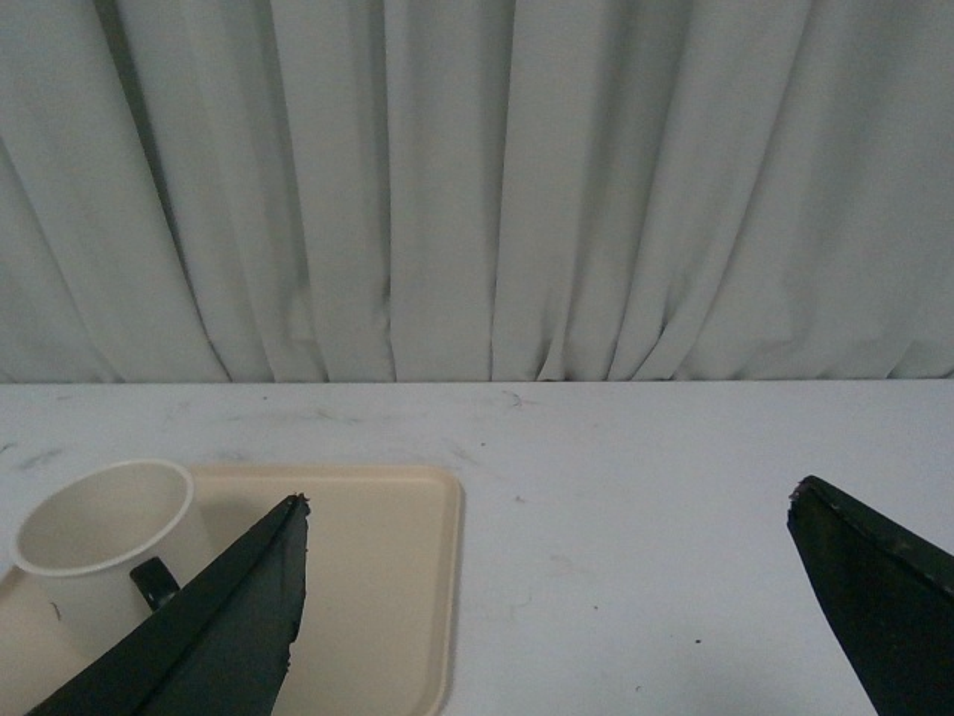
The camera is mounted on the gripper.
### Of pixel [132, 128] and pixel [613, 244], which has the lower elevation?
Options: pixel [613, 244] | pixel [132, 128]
pixel [613, 244]

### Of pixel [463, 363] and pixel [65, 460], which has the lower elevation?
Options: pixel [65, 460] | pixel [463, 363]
pixel [65, 460]

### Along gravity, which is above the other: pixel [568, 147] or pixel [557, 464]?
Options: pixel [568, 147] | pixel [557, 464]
pixel [568, 147]

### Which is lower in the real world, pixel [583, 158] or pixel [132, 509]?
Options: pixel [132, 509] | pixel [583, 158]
pixel [132, 509]

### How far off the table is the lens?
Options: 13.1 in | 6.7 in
13.1 in

